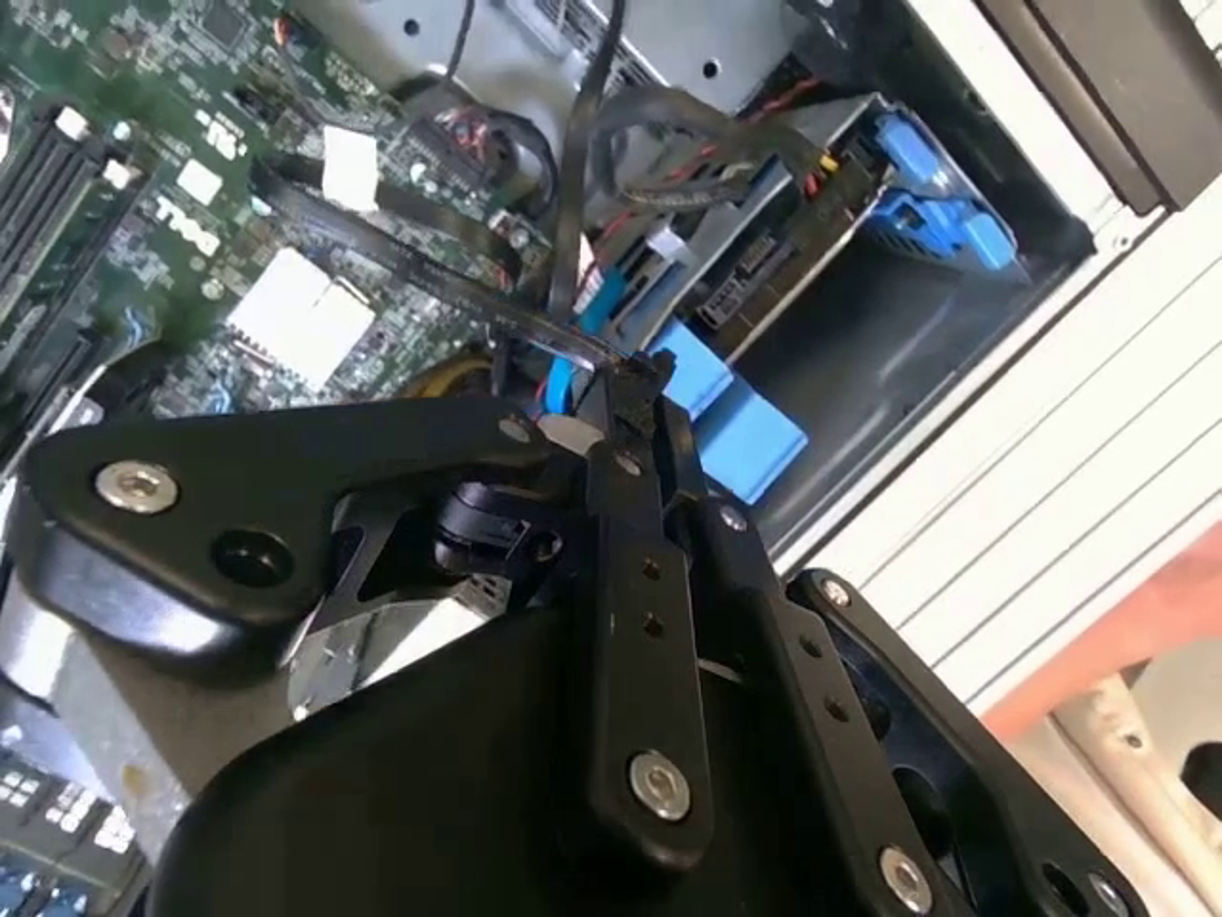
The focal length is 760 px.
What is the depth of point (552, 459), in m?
0.115
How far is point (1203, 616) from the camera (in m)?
0.547
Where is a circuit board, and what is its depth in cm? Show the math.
Pixel: (184, 86)
Endpoints: (97, 333), (344, 60)
Size in the image = √((344 - 97)² + (333 - 60)²) = 368 px
Real size ≈ 14.9 cm
Distance from the camera = focal length · real size / size in the image = 760 · 14.9 / 368 = 30.8 cm
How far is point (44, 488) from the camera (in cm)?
6.4
